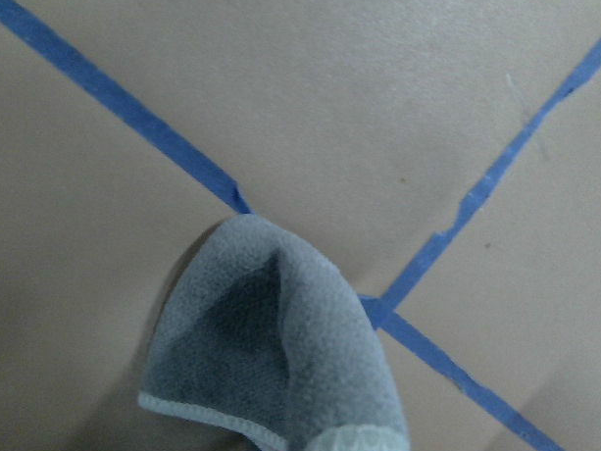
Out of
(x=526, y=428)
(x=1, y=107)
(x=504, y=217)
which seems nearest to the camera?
(x=1, y=107)

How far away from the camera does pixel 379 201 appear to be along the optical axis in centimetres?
19.9

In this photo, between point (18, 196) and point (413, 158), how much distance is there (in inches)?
6.26

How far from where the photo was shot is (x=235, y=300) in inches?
7.31

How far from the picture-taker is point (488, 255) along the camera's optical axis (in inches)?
8.47

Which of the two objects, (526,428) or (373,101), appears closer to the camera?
(373,101)

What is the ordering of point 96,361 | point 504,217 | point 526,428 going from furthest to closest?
point 526,428, point 504,217, point 96,361

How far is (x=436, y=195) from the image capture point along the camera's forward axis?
20.4 centimetres

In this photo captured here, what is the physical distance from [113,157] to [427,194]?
133 mm

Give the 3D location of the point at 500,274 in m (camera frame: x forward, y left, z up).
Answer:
(0.218, -0.096, -0.023)

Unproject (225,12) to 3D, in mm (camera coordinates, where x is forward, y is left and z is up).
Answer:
(173, 28, 82)

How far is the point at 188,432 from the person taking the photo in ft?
0.66

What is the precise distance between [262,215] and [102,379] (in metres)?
0.10

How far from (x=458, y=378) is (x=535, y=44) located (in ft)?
0.53

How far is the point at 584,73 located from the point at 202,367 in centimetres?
21.6

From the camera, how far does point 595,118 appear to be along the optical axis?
0.700ft

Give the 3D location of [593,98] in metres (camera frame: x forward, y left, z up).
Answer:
(0.211, -0.138, 0.060)

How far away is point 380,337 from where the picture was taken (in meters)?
0.21

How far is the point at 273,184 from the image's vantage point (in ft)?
0.62

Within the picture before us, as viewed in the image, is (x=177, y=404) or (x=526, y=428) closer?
(x=177, y=404)

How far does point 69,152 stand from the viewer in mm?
171

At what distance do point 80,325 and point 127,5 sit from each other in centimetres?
12.5

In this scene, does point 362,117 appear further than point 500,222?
No
